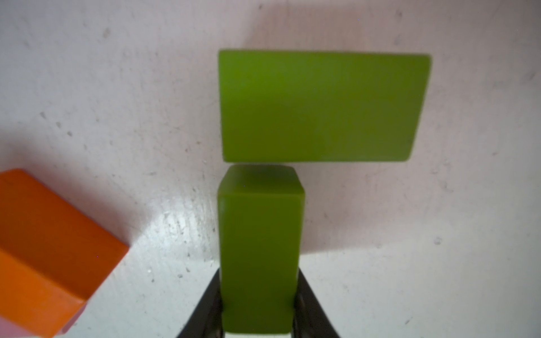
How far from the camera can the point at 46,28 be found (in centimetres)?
7.0

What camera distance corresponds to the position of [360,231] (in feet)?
0.345

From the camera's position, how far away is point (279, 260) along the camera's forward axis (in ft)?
0.233

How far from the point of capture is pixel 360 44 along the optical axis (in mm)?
78

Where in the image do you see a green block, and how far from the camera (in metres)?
[259, 248], 0.069 metres

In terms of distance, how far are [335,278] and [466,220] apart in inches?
3.09

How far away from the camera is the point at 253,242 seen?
6.9 cm

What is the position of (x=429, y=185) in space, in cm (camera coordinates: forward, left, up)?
(9.8, -8.8, -0.8)

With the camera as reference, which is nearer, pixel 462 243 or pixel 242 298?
pixel 242 298

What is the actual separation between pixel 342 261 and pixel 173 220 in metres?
0.098

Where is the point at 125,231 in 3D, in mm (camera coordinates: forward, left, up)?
(98, 70, -30)

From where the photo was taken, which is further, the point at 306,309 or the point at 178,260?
the point at 178,260

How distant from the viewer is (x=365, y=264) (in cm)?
11.2

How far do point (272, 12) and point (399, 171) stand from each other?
0.090m

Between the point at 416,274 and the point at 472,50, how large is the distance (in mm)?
113

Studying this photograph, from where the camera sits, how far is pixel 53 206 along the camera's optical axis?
84 millimetres

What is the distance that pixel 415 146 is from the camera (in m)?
0.092

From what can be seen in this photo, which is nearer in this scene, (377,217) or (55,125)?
(55,125)
